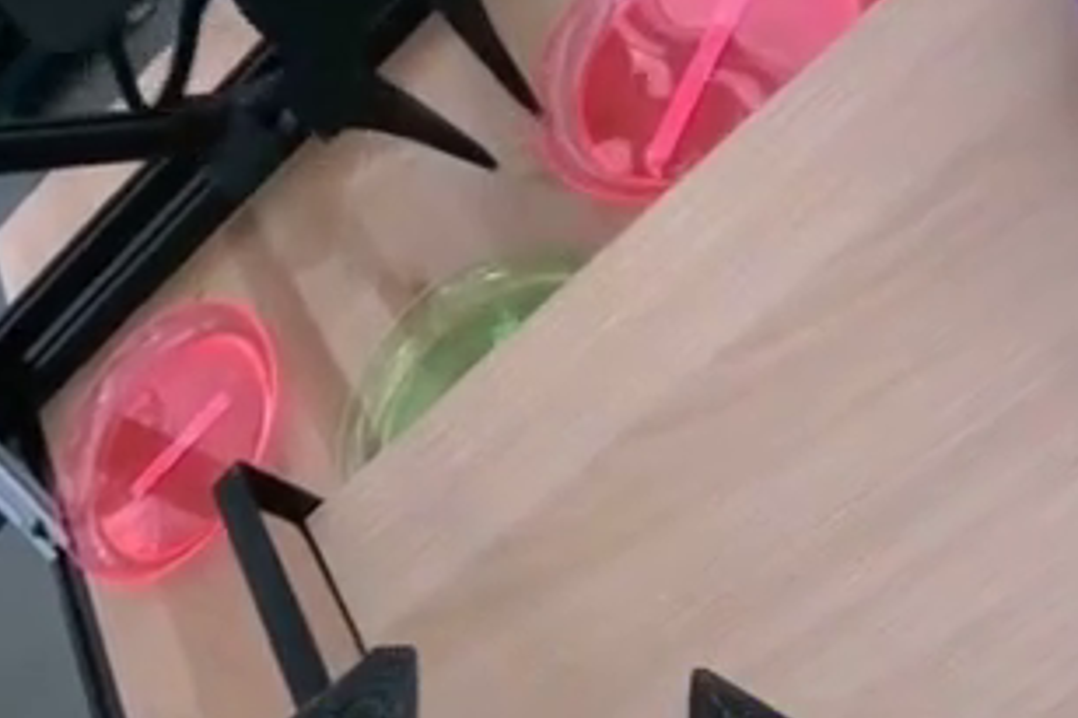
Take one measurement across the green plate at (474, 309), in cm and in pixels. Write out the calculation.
Real size ≈ 10.8 cm
Opposite edges: (346, 424), (526, 262)
Size in the image = sqrt((526 - 346)^2 + (424 - 262)^2) = 242 px
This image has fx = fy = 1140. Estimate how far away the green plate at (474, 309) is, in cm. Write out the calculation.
Depth = focal length * real size / size in the image = 1140 * 10.8 / 242 = 50.9 cm
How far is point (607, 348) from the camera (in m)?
0.274
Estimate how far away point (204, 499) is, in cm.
55.7
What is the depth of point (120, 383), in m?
0.624
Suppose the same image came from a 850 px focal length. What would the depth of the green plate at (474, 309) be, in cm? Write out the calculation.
Depth = focal length * real size / size in the image = 850 * 10.8 / 242 = 37.9 cm
